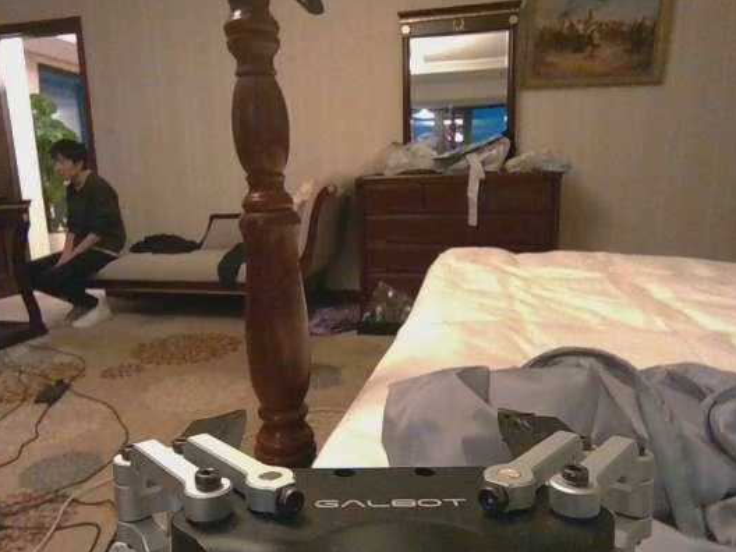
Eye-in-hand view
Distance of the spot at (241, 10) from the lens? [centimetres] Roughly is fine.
Approximately 73 cm.
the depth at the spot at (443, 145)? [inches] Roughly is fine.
It's 145 in away.
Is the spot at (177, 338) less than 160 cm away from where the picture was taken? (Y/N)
N
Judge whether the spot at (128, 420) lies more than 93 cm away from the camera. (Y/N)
Y
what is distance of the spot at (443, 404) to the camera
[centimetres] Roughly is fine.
Estimated at 38 cm.
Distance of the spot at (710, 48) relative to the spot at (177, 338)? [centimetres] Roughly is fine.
357 cm or so.
